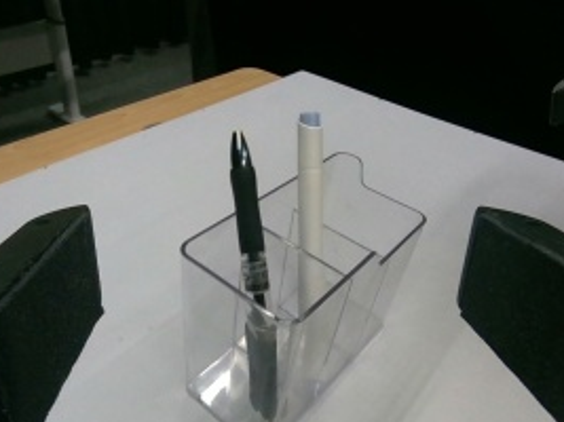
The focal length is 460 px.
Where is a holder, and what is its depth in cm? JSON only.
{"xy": [267, 353], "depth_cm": 18.2}
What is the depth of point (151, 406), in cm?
24.8
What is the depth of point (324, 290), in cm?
20.7
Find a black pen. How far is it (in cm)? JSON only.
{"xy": [254, 273], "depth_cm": 21.2}
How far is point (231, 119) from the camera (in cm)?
52.4
